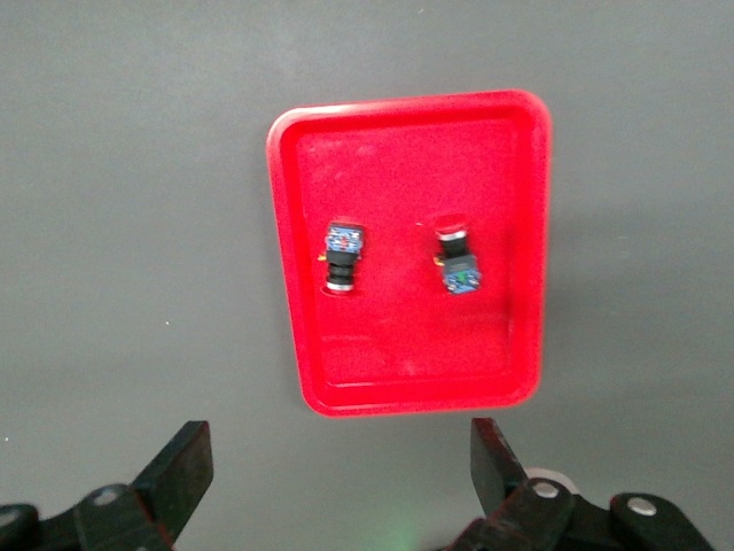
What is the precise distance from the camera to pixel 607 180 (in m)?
0.45

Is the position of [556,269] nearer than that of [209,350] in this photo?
Yes

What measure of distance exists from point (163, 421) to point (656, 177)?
62.0cm

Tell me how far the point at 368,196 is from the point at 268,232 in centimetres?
11.2

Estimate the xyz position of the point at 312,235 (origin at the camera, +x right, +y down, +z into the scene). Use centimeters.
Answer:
(-6.1, -4.7, 46.6)

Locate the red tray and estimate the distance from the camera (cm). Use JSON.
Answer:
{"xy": [401, 150], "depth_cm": 43.9}

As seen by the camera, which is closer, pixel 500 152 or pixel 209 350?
pixel 500 152

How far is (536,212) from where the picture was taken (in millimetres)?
439

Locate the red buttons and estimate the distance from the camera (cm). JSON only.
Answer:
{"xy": [342, 256], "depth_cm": 45.2}

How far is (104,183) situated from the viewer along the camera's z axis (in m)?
0.45

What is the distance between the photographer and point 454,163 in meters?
0.44

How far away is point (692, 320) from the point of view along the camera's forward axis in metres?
0.49

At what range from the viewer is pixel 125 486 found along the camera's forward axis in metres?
0.11

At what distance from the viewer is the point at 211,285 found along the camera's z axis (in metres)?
0.49

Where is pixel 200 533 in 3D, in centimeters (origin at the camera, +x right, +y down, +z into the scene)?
(-23.3, 34.6, 60.3)

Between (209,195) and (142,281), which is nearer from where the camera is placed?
(209,195)

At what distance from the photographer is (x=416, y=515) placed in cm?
58.9

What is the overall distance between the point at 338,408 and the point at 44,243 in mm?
369

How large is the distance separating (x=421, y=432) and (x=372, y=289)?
0.20m
